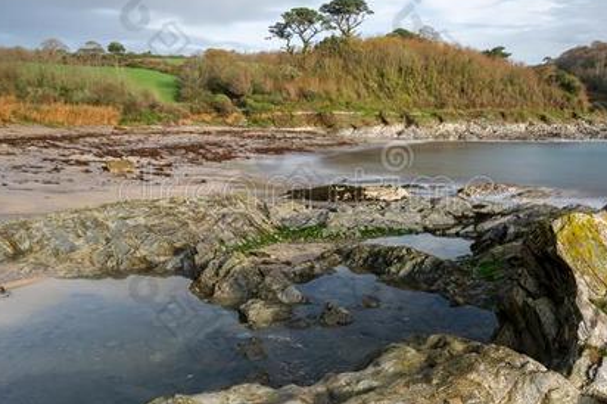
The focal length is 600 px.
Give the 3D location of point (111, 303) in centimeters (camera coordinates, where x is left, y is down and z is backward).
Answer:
(312, 164, -995)

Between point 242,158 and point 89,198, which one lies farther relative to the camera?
point 242,158

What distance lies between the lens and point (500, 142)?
50.5 metres

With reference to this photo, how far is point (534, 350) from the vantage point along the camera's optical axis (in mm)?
6829

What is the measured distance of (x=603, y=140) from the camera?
5473 centimetres

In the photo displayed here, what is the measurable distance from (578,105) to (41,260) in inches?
2808

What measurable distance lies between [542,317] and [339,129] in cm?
4467

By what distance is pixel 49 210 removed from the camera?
50.3 feet

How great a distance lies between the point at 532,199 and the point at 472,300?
519 inches

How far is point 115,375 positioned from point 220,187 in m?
13.7

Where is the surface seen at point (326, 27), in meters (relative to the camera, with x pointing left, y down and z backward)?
(-2.69, -20.53, -70.56)

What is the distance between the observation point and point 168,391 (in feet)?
23.0

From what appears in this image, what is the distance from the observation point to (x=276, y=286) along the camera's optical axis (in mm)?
10174

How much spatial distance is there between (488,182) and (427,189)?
381 centimetres

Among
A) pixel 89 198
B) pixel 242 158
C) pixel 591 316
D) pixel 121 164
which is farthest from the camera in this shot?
pixel 242 158

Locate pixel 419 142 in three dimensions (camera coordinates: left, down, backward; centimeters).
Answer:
(-942, -487, -4892)

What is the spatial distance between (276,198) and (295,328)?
36.4 feet

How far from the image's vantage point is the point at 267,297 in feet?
32.8

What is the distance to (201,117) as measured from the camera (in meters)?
45.9

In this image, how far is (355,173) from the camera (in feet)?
90.9

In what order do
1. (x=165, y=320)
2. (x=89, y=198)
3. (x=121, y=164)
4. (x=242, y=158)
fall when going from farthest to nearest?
1. (x=242, y=158)
2. (x=121, y=164)
3. (x=89, y=198)
4. (x=165, y=320)

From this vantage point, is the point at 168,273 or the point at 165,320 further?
the point at 168,273
